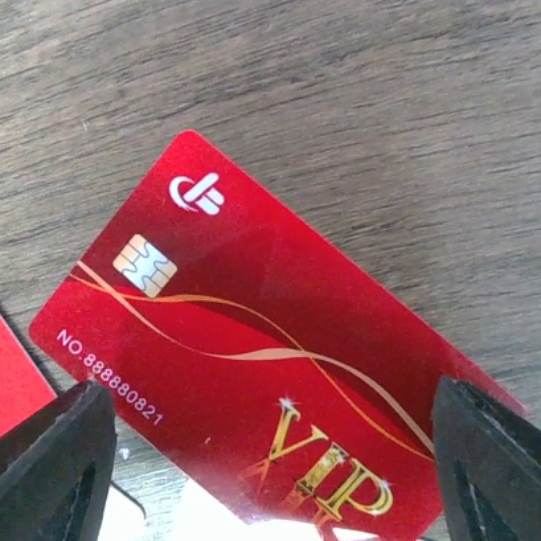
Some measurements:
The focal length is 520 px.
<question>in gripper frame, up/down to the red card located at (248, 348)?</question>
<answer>Moving 0.8 cm up aligns it.</answer>
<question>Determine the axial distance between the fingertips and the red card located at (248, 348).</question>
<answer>It's 1.0 cm.</answer>
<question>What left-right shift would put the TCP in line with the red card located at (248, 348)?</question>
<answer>0.5 cm left.</answer>
